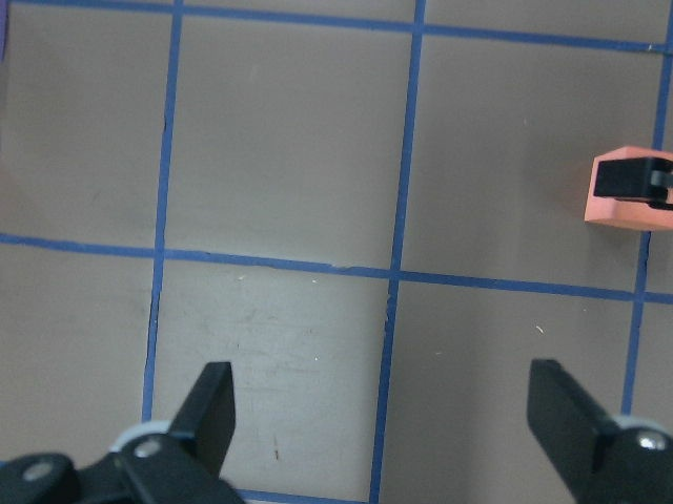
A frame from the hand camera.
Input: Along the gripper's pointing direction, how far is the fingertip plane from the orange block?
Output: I'd say 30.6 cm.
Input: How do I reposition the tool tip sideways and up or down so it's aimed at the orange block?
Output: Move 21.9 cm to the right and 1.4 cm up.
